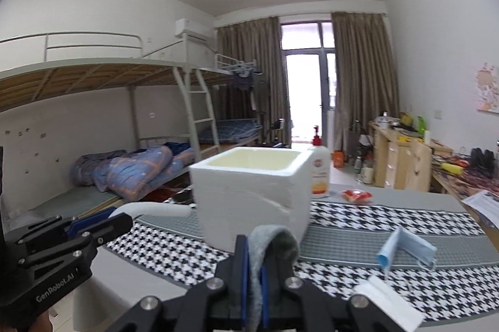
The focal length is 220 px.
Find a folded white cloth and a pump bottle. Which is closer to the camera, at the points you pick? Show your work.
Folded white cloth: pixel (389, 301), depth ≈ 22.8 cm
Pump bottle: pixel (319, 172), depth ≈ 54.7 cm
Depths: 22.8 < 54.7
Answer: folded white cloth
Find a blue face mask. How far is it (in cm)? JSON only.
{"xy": [405, 245], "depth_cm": 31.8}
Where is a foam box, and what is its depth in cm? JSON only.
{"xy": [253, 195], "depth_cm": 31.2}
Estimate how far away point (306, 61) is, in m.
3.372
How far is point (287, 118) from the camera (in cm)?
375.8
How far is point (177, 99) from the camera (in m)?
3.109
